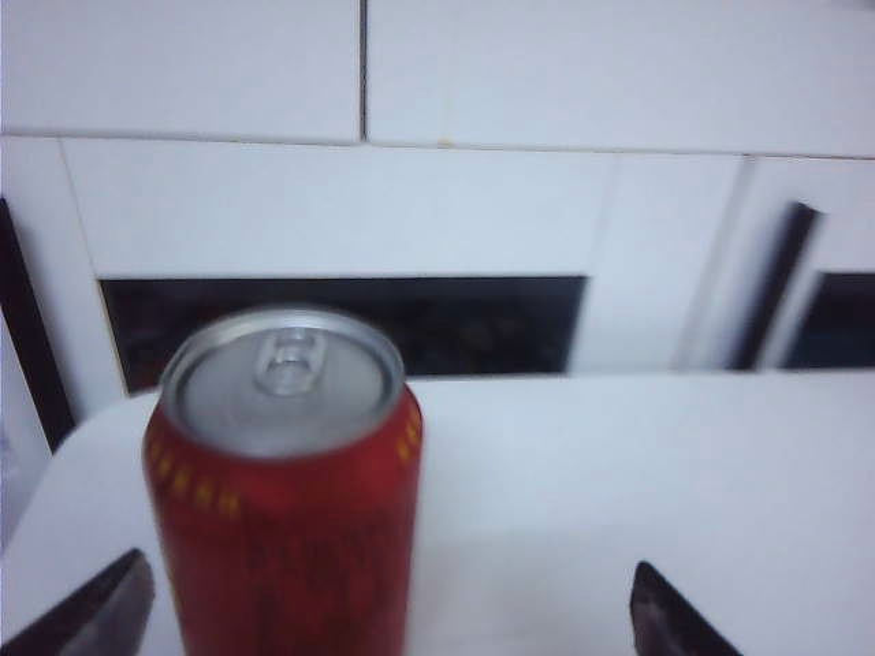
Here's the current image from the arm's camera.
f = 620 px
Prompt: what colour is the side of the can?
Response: The side of the can is red.

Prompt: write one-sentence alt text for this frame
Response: A red drink can with a silver top stands on a white surface between two dark gripper fingertips.

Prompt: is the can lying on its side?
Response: No, it's upright.

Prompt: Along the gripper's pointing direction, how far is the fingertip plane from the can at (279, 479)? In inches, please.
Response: Approximately 0.9 in

